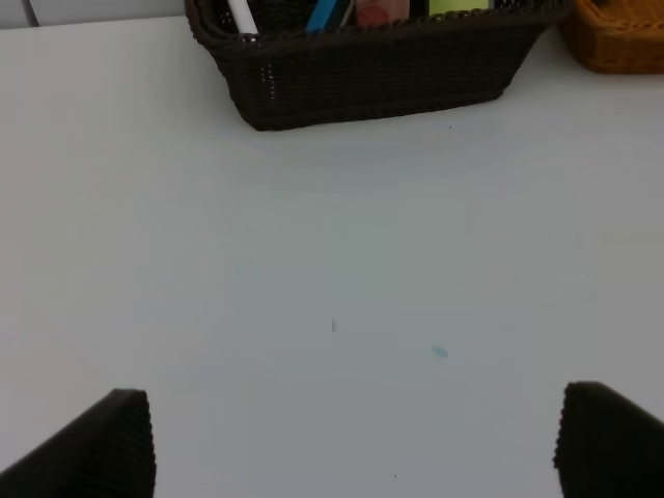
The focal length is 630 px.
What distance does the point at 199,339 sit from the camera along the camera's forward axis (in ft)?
1.470

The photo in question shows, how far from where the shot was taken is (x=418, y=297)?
0.478m

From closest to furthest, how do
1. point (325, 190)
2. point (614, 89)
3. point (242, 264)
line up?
point (242, 264) < point (325, 190) < point (614, 89)

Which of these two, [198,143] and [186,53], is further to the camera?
[186,53]

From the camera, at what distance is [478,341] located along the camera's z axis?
45.5cm

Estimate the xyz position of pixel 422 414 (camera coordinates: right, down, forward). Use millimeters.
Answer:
(60, 111, 417)

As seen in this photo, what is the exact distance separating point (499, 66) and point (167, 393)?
40.9 centimetres

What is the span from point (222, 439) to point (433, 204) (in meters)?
0.263

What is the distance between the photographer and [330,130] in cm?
60.3

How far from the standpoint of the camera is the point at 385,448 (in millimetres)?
401

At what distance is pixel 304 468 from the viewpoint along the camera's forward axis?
39.1 centimetres

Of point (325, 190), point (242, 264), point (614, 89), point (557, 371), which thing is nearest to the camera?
point (557, 371)

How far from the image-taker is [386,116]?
614mm

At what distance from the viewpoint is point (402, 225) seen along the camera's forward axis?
526mm

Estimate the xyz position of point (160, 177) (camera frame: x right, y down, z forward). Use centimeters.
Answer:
(-14.9, -5.9, 55.3)

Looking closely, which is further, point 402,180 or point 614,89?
point 614,89

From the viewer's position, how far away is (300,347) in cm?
44.7

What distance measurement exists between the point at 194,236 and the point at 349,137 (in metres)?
0.180

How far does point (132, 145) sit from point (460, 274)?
0.316m

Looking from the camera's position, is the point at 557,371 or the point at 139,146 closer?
the point at 557,371

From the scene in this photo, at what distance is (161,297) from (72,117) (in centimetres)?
23.6

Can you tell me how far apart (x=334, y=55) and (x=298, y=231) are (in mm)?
150

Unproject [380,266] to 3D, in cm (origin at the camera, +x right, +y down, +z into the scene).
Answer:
(3.9, 1.6, 49.7)
